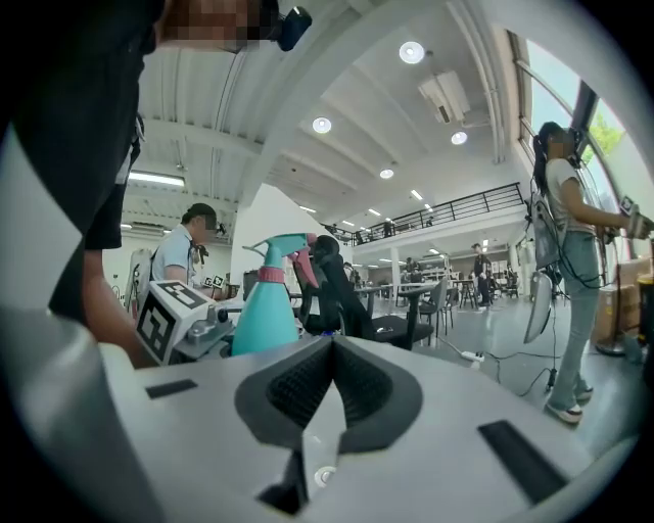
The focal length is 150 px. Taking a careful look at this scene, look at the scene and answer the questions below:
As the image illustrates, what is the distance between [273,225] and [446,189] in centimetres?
594.1

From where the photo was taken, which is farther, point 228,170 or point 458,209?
point 458,209

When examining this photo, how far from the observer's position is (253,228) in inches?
124.96

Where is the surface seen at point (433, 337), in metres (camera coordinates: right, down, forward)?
(1.398, 1.053, 1.793)

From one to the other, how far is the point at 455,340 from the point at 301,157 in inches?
271.08

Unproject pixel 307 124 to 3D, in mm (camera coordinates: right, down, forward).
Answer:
(-797, -4310, 3883)

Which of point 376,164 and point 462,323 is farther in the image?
point 376,164

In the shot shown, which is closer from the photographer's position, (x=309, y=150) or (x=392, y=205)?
(x=309, y=150)

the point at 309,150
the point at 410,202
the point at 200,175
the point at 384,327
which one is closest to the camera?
the point at 384,327

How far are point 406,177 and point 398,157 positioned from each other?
0.91 metres

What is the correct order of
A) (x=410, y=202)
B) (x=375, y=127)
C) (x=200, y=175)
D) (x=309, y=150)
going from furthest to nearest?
1. (x=410, y=202)
2. (x=309, y=150)
3. (x=375, y=127)
4. (x=200, y=175)

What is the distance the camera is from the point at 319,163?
5.72m

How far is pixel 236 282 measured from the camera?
102.86 inches

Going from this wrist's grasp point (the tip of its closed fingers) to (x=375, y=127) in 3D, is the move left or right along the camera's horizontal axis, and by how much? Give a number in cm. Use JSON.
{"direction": "right", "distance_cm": 137.9}

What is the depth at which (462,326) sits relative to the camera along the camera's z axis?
2025 millimetres

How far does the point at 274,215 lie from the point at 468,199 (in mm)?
6208

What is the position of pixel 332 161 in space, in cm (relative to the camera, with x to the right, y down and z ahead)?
(0.4, -402.8, 562.8)

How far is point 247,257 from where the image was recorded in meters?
2.93

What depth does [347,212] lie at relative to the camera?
765.9 cm

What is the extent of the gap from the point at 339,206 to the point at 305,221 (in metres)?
3.83

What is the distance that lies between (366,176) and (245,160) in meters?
5.83

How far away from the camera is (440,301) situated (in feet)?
5.19

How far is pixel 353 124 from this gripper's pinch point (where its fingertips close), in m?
5.84

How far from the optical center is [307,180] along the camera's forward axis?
657.8 centimetres

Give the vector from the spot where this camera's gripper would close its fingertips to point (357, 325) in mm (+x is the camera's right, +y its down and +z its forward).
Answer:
(154, 329, 773)

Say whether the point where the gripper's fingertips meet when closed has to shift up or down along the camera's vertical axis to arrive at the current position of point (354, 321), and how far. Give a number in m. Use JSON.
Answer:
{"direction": "down", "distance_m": 0.303}

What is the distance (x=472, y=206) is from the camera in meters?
3.92
